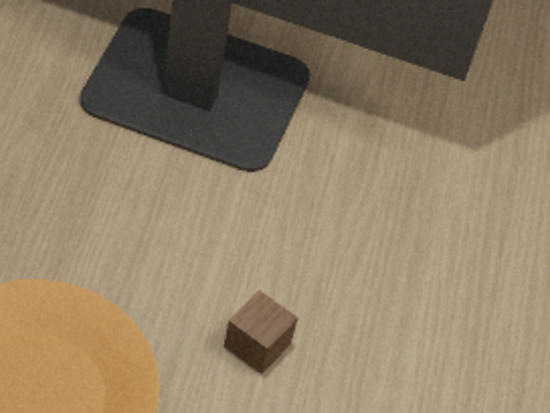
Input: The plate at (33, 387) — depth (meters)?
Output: 1.41
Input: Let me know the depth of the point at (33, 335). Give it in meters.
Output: 1.45
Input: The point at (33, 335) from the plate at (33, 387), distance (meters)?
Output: 0.06
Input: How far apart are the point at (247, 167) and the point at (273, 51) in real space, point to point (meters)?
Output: 0.17
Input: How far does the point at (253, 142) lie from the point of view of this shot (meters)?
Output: 1.62
